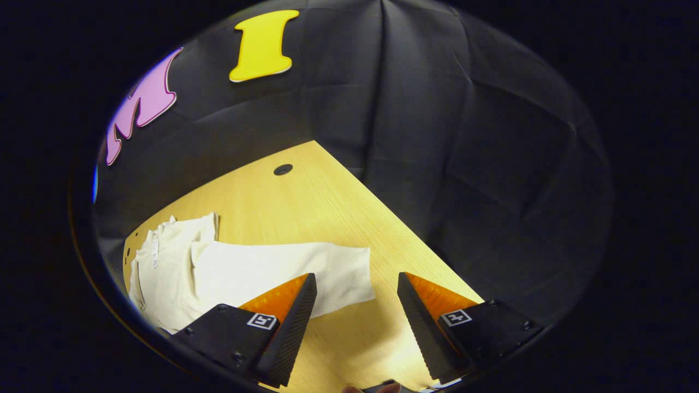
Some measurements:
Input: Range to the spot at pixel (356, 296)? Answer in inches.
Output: approximately 7.5 in
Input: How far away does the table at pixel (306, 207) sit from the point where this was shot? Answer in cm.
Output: approximately 32.7 cm
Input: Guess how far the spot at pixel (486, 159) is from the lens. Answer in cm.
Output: approximately 37.0 cm
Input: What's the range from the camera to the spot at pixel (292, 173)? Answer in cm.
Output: approximately 43.0 cm
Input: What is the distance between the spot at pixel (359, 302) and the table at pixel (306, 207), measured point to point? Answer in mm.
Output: approximately 214 mm
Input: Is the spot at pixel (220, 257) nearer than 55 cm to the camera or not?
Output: yep
